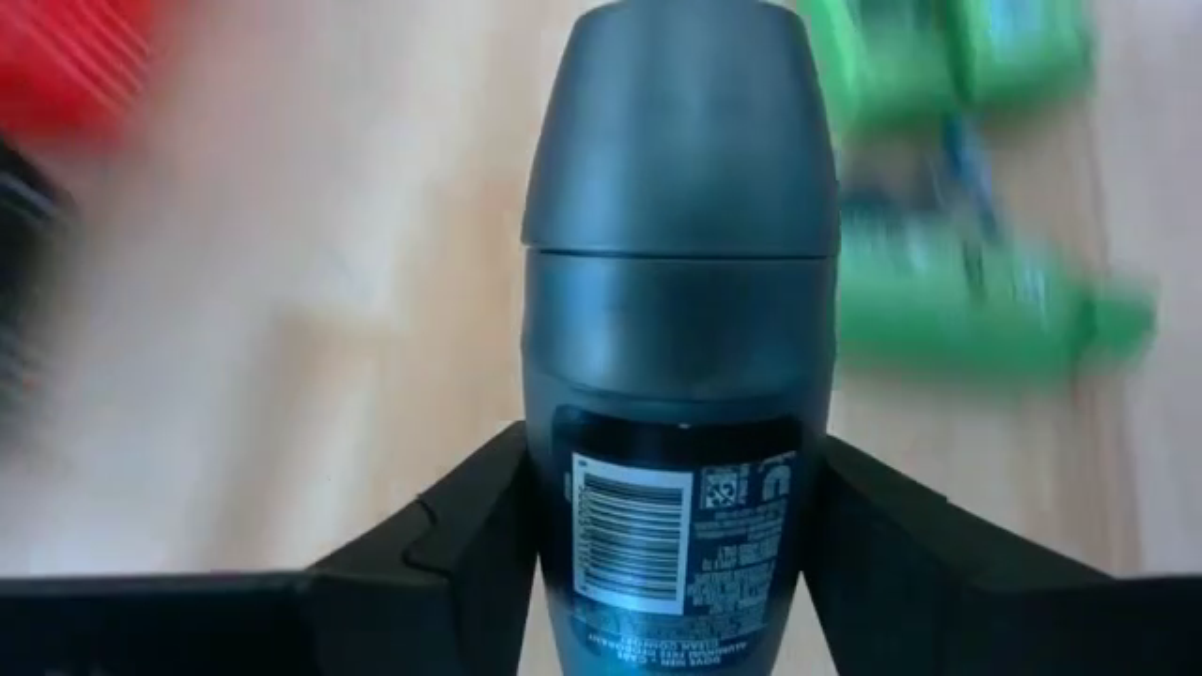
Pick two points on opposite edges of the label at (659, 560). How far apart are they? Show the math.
Actual size: about 2.7 cm
Edge pixels: (574, 561), (777, 560)
Apparent size = sqrt((777 - 574)^2 + (561 - 560)^2) = 203 px
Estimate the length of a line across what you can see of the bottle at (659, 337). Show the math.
Actual size: about 4.1 cm
Edge pixels: (524, 335), (832, 340)
Apparent size = sqrt((832 - 524)^2 + (340 - 335)^2) = 308 px
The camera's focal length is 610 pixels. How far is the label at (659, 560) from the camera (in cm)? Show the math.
Depth = focal length * actual size / apparent size = 610 * 2.7 / 203 = 8.1 cm
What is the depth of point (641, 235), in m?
0.070
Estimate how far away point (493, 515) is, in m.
0.072
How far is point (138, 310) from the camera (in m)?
0.190
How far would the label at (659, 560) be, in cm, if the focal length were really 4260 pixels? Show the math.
Depth = focal length * actual size / apparent size = 4260 * 2.7 / 203 = 56.7 cm
